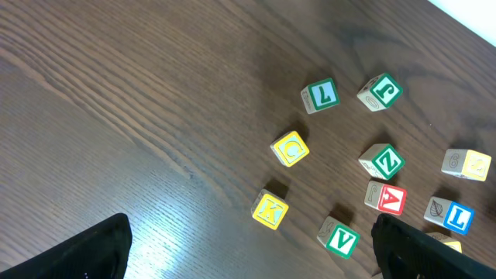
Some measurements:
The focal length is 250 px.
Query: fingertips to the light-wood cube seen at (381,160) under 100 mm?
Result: no
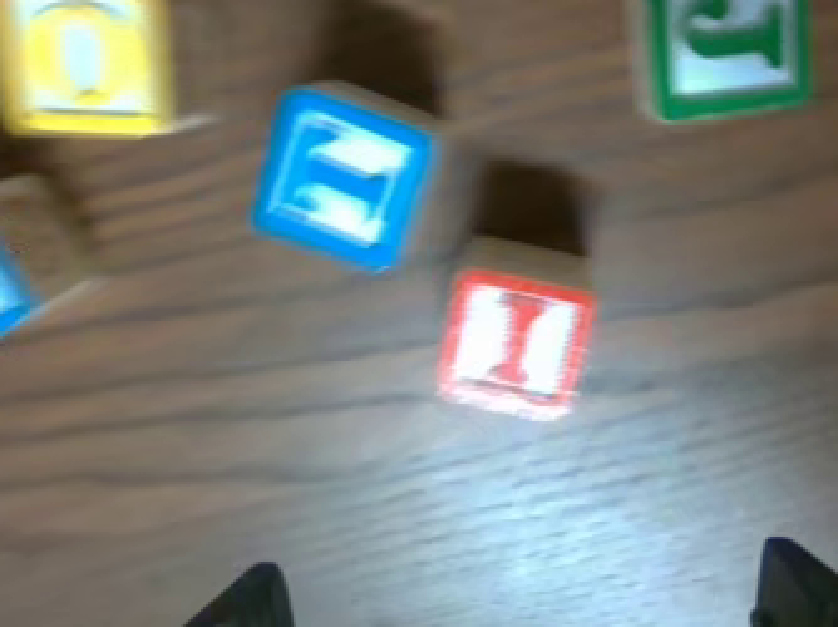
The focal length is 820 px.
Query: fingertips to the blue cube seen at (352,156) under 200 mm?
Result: yes
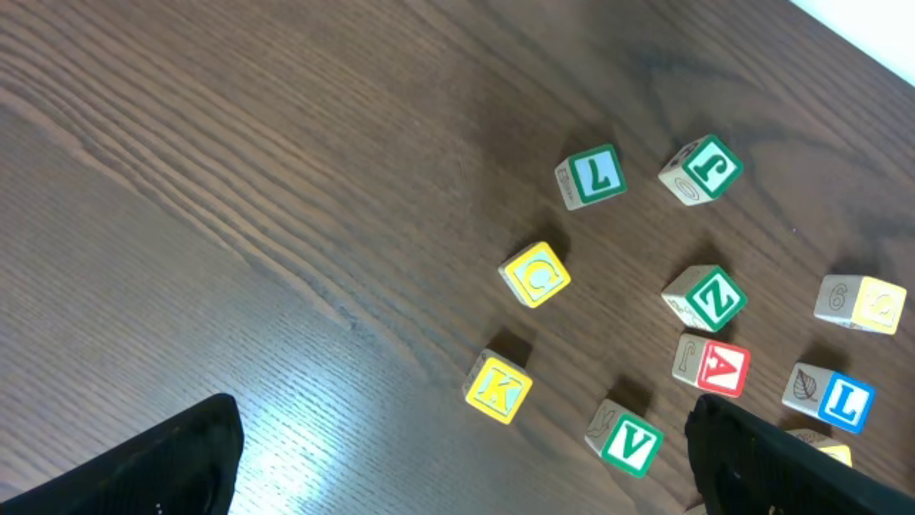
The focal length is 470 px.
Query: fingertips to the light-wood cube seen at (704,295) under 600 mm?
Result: yes
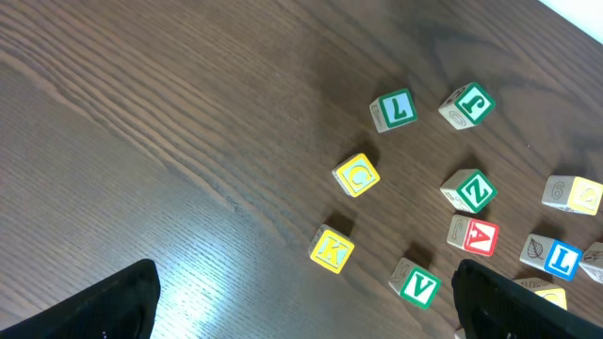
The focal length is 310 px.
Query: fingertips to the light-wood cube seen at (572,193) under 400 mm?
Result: yes
